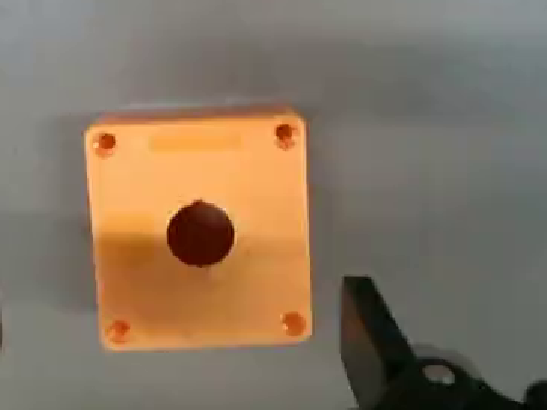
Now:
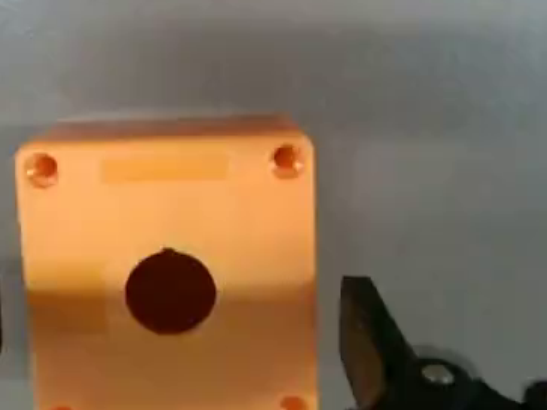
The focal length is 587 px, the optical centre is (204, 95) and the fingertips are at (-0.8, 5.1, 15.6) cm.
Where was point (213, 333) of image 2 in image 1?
[232, 264]
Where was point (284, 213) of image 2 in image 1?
[283, 173]
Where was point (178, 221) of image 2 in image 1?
[206, 180]
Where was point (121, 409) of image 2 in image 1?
[164, 323]
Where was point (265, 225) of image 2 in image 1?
[270, 182]
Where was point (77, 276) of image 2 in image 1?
[131, 223]
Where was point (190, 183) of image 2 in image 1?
[214, 151]
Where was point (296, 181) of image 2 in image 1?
[292, 149]
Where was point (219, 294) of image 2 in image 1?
[236, 234]
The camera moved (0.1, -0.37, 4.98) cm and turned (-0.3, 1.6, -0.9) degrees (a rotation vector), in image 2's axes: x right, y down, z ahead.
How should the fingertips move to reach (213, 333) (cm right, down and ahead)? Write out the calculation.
Same point in image 1: (232, 264)
Lens distortion: small
With the camera's turn undone = (232, 264) rotated by (0.3, -1.6, 0.9) degrees = (213, 261)
Parallax in y = 261 - 333 = -72 px
Pixels from centre = 261 - 95 = 166 px
Depth = (focal length * move down - pixels from centre * move ahead) / parallax = (587 * (-0.37) - 166 * 4.98) / (-72) = (-217.19 - 826.68) / (-72) = -1043.87 / (-72) = 14.5 cm
Right of the camera = (x - centre x) * depth / focal length = (213 - 204) * 14.5 / 587 = 0.2 cm
Down from the camera = (y - centre y) * depth / focal length = (333 - 95) * 14.5 / 587 = 5.9 cm
From the fingertips = (right, down, depth) - fingertips = (0.2, 5.9, 14.5) - (-0.8, 5.1, 15.6) = (1.0, 0.8, -1.1) cm
Between the fingers? yes
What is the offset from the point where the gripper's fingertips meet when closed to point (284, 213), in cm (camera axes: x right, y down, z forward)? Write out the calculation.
Same point in image 1: (283, 173)
Lens distortion: small
With the camera's turn undone = (283, 173) rotated by (0.3, -1.6, 0.9) degrees = (265, 171)
Parallax in y = 171 - 213 = -42 px
Pixels from centre = 171 - 95 = 76 px
Depth = (focal length * move down - pixels from centre * move ahead) / parallax = (587 * (-0.37) - 76 * 4.98) / (-42) = (-217.19 - 378.48) / (-42) = -595.67 / (-42) = 14.2 cm
Right of the camera = (x - centre x) * depth / focal length = (284 - 204) * 14.2 / 587 = 1.9 cm
Down from the camera = (y - centre y) * depth / focal length = (213 - 95) * 14.2 / 587 = 2.9 cm
From the fingertips = (right, down, depth) - fingertips = (1.9, 2.9, 14.2) - (-0.8, 5.1, 15.6) = (2.7, -2.2, -1.4) cm
Between the fingers? no
